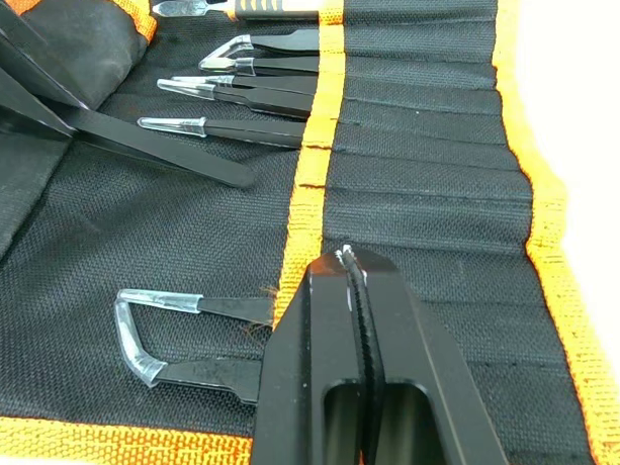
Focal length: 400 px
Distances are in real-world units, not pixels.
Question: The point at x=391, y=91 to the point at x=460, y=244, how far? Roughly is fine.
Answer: About 3 inches.

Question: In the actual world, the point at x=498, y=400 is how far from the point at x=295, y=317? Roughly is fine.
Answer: Roughly 2 inches in a straight line.

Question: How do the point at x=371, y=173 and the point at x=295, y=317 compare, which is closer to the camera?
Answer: The point at x=295, y=317 is nearer.

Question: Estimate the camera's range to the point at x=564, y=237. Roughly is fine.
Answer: Roughly 4 inches.

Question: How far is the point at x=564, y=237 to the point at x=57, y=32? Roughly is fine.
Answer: approx 8 inches

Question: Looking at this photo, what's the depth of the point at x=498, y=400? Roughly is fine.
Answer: 3 inches.

